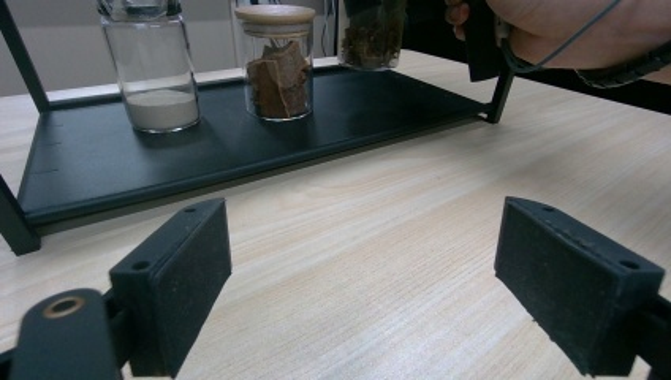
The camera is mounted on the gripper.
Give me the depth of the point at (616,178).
~10.5 inches

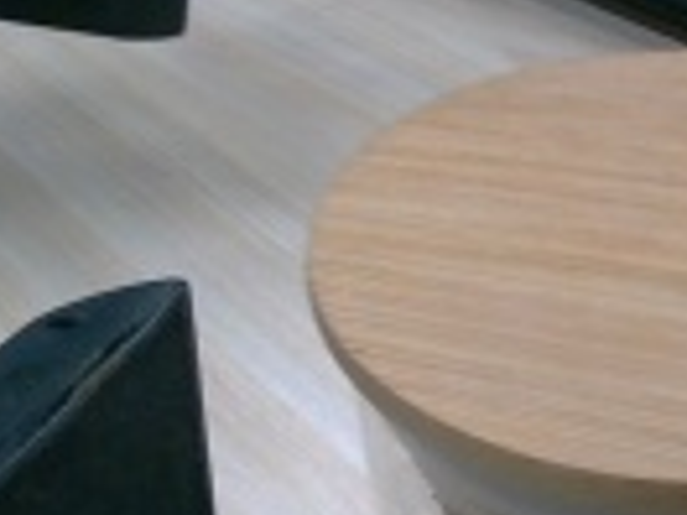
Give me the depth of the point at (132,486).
~3.3 inches

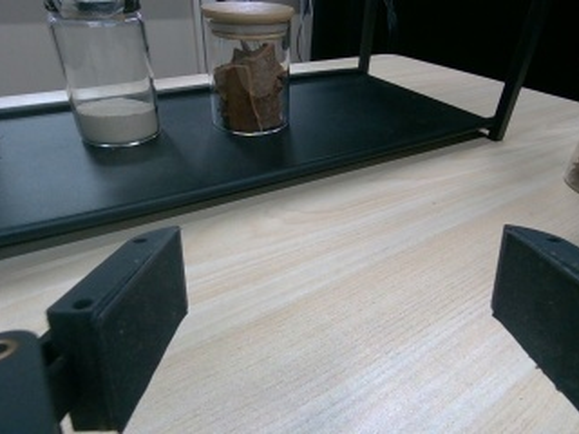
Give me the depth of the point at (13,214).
~8.4 inches

